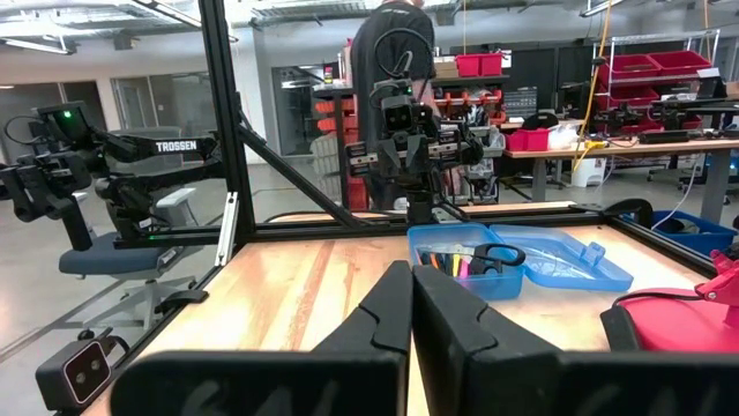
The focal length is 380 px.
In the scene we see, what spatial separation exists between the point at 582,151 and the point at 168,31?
5106 millimetres

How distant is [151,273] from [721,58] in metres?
5.91

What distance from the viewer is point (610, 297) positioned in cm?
46.9

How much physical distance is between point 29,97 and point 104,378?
6321 millimetres

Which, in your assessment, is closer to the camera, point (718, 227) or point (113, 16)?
point (718, 227)

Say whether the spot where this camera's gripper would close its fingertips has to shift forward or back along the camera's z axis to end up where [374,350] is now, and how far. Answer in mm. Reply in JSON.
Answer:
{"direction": "back", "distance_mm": 52}

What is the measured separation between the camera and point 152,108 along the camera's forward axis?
16.349 feet

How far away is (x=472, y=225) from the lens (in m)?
0.67

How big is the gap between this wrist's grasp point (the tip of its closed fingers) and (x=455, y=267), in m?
0.48

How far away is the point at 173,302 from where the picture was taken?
0.53 metres

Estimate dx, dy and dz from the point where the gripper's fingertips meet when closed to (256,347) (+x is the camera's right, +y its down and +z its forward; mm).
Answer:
(-141, 138, 311)

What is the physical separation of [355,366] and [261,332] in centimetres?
45.4

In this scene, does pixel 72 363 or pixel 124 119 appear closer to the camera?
pixel 72 363

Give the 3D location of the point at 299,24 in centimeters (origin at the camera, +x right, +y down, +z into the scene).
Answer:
(-96.9, -244.9, 493.3)

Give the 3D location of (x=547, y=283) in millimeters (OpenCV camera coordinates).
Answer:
(228, 97, 482)

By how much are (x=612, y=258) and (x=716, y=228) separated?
7.901 feet

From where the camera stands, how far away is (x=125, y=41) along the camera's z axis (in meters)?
4.80

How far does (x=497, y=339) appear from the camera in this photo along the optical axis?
2.41 inches

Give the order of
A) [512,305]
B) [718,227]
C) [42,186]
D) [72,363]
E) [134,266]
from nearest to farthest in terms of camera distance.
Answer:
[72,363] < [512,305] < [42,186] < [134,266] < [718,227]

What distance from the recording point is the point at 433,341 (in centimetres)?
7.8

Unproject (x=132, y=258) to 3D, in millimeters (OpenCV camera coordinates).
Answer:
(-1155, 238, 1775)

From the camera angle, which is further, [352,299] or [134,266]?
[134,266]

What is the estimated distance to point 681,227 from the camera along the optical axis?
94.24 inches

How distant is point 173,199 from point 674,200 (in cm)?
393.5

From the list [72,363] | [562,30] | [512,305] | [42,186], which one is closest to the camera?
[72,363]

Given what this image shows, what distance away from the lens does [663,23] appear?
4507 mm

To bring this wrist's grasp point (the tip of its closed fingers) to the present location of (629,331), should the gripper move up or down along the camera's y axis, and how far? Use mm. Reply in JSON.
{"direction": "down", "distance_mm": 99}
